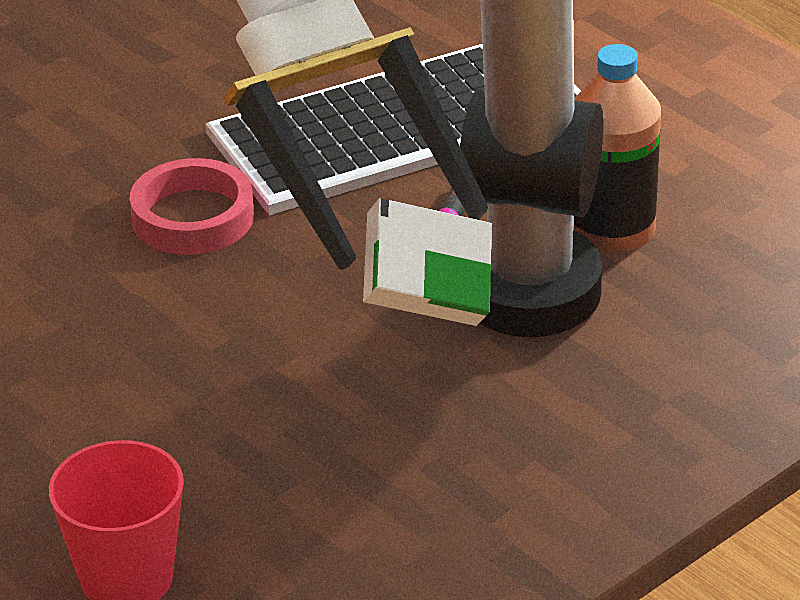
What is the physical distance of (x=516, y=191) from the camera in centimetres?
194.2

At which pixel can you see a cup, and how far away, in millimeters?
(115, 501), 1817 millimeters

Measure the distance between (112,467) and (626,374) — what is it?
1.331 feet

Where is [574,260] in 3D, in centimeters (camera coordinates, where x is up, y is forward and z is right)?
(3.0, 202.7, 13.3)

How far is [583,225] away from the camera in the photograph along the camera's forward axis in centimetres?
208.6

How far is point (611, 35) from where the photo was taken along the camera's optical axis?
2.338 metres

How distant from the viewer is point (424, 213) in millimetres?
1632

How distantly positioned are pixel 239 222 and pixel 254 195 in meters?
0.056

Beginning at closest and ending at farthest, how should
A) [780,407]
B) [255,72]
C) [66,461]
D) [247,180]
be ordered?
[255,72]
[66,461]
[780,407]
[247,180]

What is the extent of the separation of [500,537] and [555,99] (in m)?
0.315

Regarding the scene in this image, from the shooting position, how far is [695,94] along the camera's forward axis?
2263 millimetres

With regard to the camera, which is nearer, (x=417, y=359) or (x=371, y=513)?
(x=371, y=513)

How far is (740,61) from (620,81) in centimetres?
31.4

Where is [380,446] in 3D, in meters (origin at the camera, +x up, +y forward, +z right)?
(-0.106, 1.917, -0.014)

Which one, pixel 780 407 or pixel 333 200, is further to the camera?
pixel 333 200

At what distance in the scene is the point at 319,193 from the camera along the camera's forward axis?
1.611 meters

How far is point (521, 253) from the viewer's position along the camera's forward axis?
1.987 m

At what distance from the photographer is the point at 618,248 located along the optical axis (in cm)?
208.9
